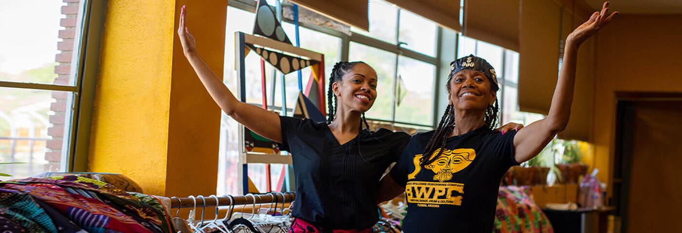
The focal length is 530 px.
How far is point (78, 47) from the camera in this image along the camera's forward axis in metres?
2.39

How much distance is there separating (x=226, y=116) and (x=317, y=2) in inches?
32.9

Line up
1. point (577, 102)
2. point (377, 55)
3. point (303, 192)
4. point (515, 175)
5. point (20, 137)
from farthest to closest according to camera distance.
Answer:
1. point (577, 102)
2. point (515, 175)
3. point (377, 55)
4. point (20, 137)
5. point (303, 192)

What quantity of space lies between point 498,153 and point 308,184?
62 centimetres

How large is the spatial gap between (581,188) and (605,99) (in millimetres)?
1659

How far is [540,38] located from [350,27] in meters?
2.92

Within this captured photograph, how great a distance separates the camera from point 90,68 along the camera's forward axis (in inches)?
95.3

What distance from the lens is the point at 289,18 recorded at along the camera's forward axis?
3.21 metres

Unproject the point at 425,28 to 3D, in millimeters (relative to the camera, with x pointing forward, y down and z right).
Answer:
(4926, -816, 785)

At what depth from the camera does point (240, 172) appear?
2.57 m

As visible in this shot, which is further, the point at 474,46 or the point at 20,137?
the point at 474,46

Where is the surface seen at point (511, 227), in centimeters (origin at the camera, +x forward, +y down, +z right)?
(366, 77, 118)

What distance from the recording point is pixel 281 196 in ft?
7.27

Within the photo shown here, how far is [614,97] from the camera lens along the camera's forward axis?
7.00 metres

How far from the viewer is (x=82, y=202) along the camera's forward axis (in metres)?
1.34

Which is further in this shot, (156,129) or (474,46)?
(474,46)

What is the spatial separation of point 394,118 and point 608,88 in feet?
13.1

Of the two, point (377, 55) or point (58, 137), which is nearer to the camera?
point (58, 137)

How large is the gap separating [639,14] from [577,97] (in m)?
1.48

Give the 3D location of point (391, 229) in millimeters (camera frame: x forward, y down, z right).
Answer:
(2592, 551, 249)

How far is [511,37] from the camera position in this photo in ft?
16.2

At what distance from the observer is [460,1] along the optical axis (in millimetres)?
4316

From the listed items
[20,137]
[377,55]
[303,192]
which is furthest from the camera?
[377,55]
